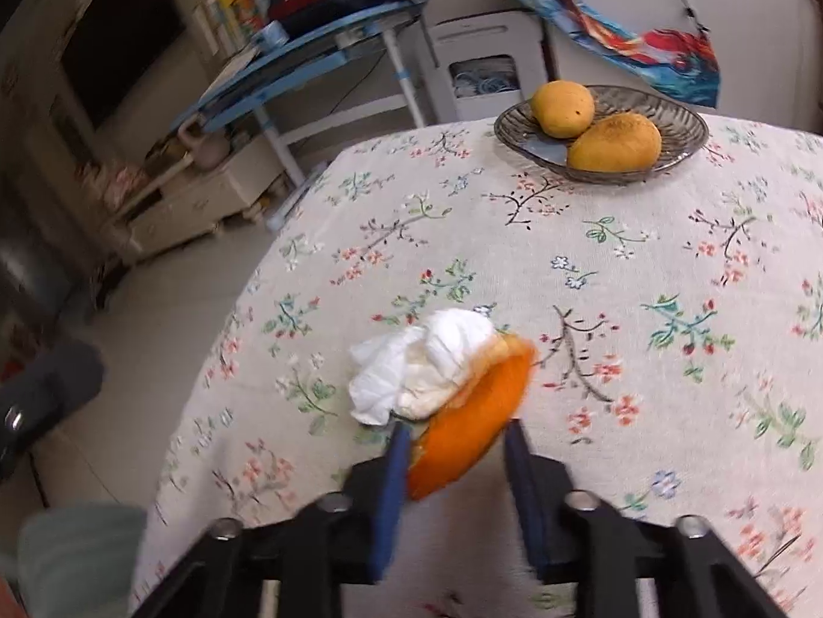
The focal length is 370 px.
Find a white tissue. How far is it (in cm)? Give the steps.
Pixel: (413, 369)
Endpoints: (351, 398), (487, 341)
Span in the image = √((487 - 351)² + (398 - 341)²) = 147 px
True span ≈ 5.3 cm
Depth = focal length × true span / span in the image = 370 × 5.3 / 147 = 13.3 cm
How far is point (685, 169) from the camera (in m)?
0.18
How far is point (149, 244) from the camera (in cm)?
150.5
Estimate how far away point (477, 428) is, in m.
0.11
